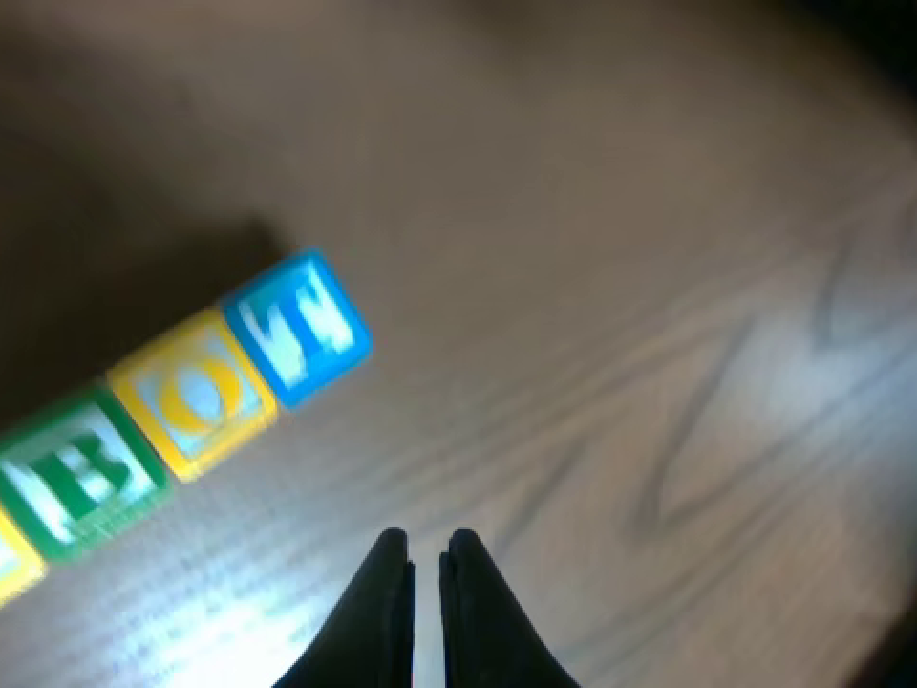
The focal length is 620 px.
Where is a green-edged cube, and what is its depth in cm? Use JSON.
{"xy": [71, 471], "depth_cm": 13.5}
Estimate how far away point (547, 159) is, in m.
0.23
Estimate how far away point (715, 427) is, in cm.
26.9
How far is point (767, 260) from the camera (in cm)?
28.7
